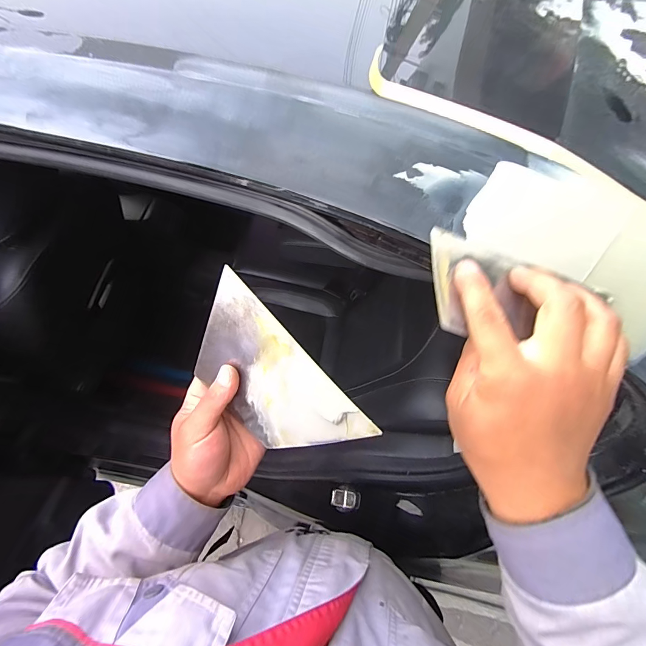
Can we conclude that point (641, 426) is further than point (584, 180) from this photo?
Yes

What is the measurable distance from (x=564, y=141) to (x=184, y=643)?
43.2 centimetres

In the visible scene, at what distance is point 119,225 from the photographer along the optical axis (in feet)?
3.555

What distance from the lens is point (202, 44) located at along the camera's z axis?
1.283 meters

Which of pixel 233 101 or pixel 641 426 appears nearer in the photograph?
pixel 233 101

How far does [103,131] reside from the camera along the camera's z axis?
27.2 centimetres

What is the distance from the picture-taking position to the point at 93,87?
0.870 ft

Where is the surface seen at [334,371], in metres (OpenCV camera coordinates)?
(0.036, 0.149, 1.082)

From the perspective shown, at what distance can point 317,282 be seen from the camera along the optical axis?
1.169 metres

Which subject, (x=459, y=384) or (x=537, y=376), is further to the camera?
(x=459, y=384)

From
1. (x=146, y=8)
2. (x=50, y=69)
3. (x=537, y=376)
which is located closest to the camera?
(x=537, y=376)

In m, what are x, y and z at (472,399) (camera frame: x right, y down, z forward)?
(0.095, 0.048, 0.226)

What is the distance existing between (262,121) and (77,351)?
1109 mm

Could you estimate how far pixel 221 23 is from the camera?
48.93 inches

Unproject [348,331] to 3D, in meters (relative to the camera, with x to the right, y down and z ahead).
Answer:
(0.074, 0.024, 1.037)

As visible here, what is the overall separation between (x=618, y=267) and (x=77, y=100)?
1.387 ft

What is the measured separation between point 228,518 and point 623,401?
4.388 feet

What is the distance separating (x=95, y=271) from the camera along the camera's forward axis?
3.369 ft

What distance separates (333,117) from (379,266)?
0.130 m

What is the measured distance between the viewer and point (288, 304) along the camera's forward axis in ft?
3.915

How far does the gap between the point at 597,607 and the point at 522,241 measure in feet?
0.762

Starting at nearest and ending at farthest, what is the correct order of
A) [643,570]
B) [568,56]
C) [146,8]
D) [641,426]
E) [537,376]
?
[537,376]
[643,570]
[568,56]
[641,426]
[146,8]

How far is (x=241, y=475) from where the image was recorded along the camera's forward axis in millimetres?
333
